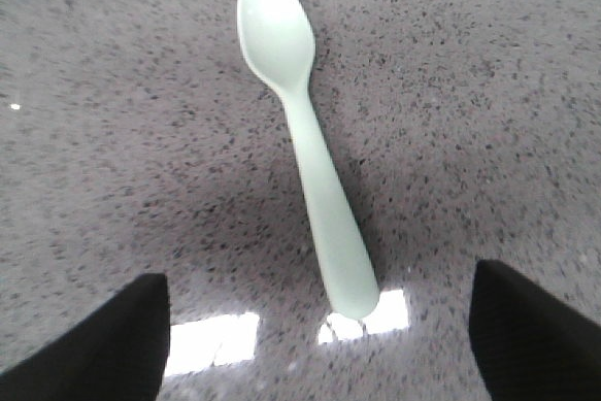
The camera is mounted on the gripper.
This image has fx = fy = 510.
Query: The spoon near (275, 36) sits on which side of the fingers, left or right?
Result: Left for the spoon near (275, 36).
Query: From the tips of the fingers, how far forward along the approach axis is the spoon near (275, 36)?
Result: Something like 13.5 cm.
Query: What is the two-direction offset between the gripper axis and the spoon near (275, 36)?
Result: Shift 1.8 cm to the left and 4.4 cm up.
